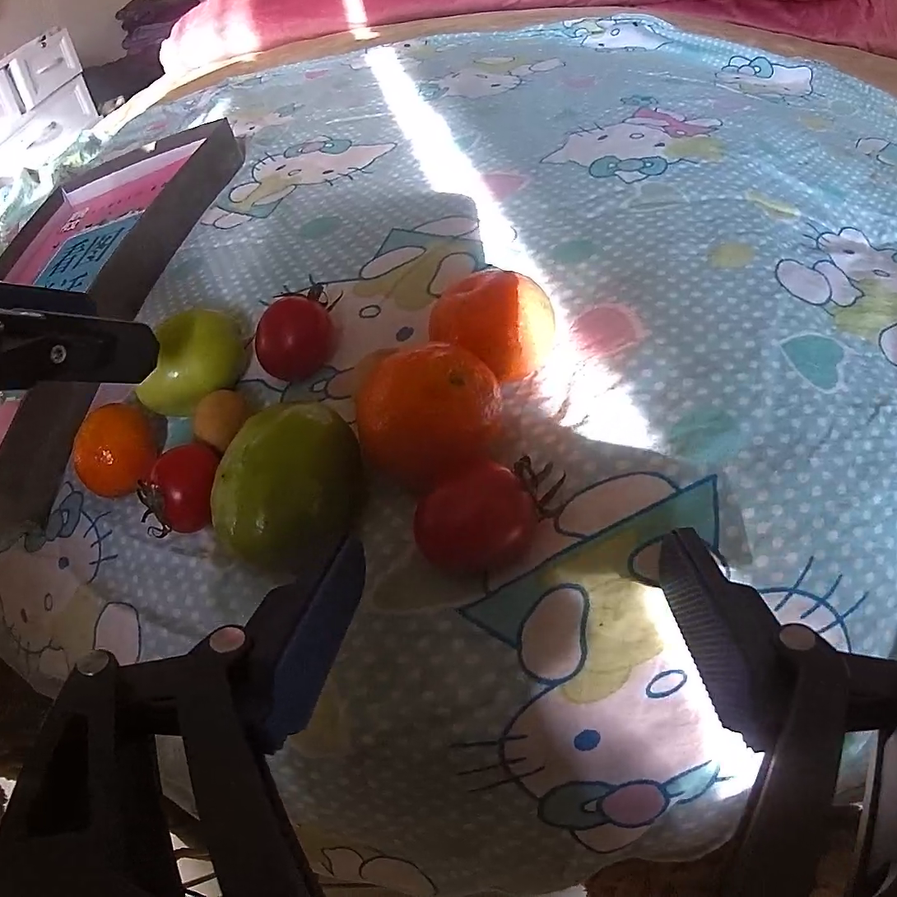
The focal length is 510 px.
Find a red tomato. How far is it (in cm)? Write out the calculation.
Position in the image: (473, 517)
Edge pixels: (421, 553), (530, 493)
Span in the image = sqrt((530 - 421)^2 + (553 - 493)^2) = 124 px
Real span: about 3.1 cm
Distance from the camera = focal length * real span / span in the image = 510 * 3.1 / 124 = 12.8 cm
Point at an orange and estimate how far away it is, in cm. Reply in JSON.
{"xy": [428, 414], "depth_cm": 12.8}
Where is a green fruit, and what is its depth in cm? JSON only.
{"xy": [286, 482], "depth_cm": 11.9}
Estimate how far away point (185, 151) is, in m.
0.293
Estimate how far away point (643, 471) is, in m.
0.136
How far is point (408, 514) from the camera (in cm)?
14.0
